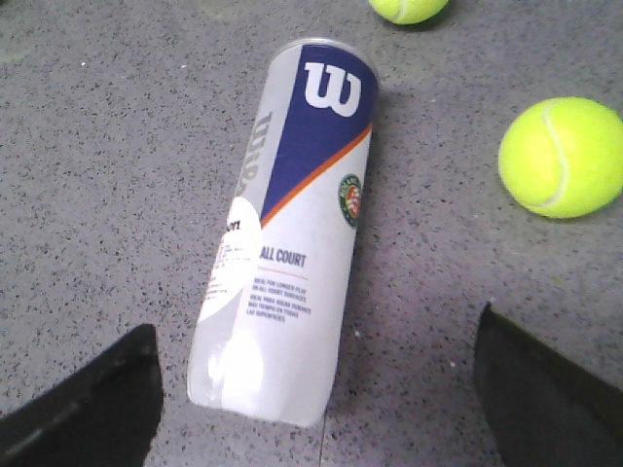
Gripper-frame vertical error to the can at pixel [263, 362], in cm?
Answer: It's 6.5 cm down.
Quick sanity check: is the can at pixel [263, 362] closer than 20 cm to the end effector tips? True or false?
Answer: true
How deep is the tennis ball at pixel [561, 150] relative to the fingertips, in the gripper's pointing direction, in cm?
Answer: It's 14.8 cm.
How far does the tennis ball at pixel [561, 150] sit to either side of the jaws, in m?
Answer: 0.125 m to the right.
